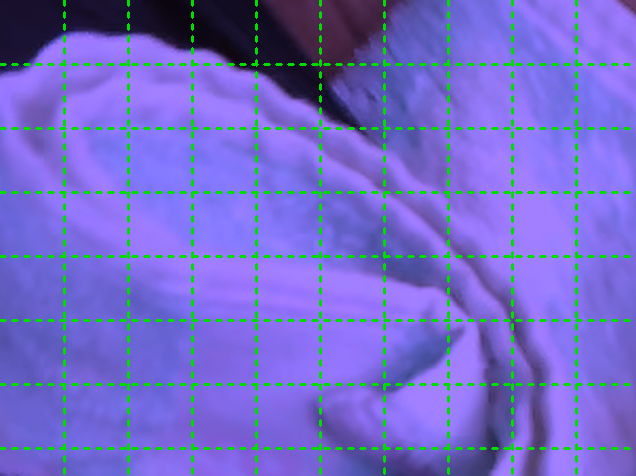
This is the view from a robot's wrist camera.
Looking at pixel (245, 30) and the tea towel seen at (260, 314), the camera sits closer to the tea towel seen at (260, 314).
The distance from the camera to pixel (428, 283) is 11.5 cm.
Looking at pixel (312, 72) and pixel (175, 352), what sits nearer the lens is pixel (175, 352).
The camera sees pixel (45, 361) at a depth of 12.0 cm.
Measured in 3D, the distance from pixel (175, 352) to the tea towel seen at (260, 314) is 1.2 cm.
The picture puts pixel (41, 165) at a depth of 11.2 cm.
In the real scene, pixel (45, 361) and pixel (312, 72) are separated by 7.0 cm, point to point.
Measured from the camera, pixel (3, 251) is 11.5 cm away.
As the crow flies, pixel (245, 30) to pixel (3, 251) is 6.2 cm.
